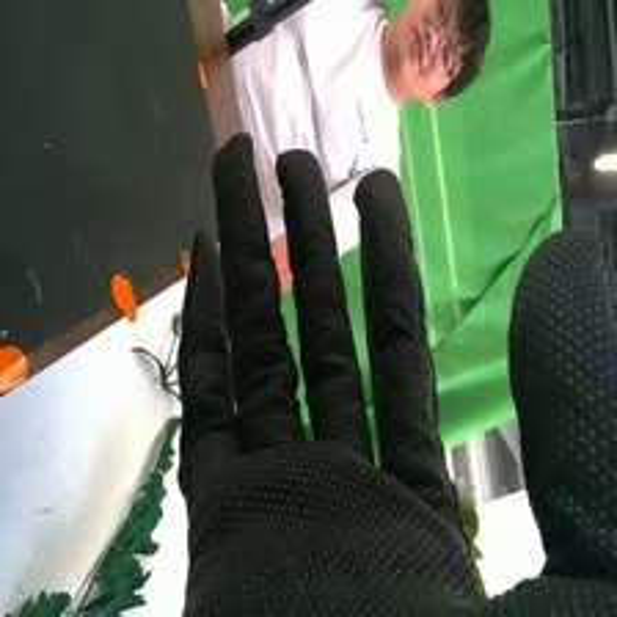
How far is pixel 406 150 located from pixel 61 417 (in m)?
1.449

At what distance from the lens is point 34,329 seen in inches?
5.92

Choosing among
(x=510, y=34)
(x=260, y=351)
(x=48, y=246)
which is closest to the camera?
(x=260, y=351)

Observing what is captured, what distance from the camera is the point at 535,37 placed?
4.253 ft

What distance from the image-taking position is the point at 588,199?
236.5cm

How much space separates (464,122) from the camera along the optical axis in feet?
4.541

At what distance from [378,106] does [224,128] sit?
0.482m

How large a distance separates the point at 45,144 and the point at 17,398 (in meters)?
0.080

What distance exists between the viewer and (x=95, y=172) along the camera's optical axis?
200 mm

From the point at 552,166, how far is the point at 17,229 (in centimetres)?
181.1

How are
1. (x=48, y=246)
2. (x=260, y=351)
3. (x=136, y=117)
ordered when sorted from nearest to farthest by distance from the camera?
(x=260, y=351) < (x=48, y=246) < (x=136, y=117)

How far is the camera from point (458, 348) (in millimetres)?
1531

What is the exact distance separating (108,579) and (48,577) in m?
0.028

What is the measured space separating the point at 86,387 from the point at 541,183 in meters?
1.766

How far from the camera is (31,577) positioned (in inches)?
5.33

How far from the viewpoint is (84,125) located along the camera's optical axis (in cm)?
19.6

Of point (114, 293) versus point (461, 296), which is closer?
point (114, 293)

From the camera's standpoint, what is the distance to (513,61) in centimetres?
132.7

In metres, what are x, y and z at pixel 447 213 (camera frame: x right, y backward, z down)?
(0.638, -1.454, -0.245)

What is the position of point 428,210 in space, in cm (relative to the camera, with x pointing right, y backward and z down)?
(54.6, -145.1, -25.2)

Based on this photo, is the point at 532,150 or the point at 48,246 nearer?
the point at 48,246

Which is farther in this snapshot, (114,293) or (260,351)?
(114,293)

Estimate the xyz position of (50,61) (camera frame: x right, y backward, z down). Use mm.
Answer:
(-151, -179, -80)
